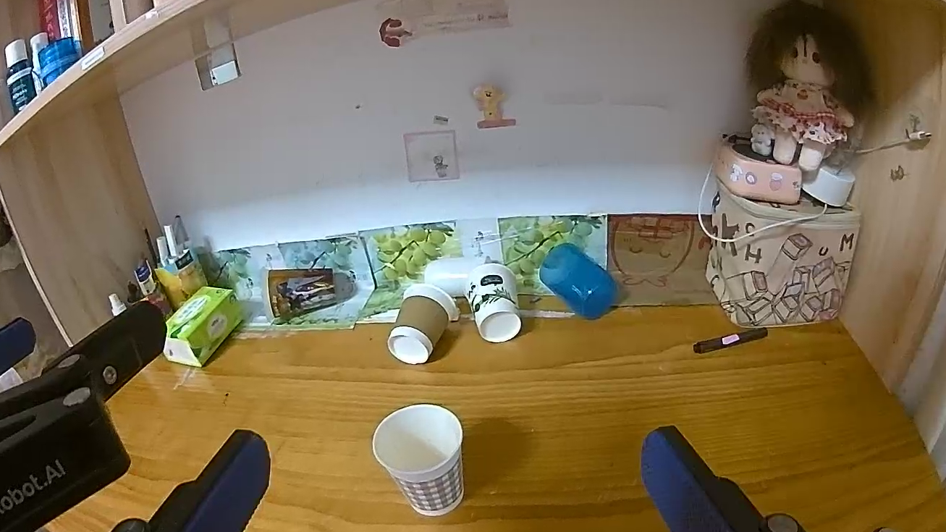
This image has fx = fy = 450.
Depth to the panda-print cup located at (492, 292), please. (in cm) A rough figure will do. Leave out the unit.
55
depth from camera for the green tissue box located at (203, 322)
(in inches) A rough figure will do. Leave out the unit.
23
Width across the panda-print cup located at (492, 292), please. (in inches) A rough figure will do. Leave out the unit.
2
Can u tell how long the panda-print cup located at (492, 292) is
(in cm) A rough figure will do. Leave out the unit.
10
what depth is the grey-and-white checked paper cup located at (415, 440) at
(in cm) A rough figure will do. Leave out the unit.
36
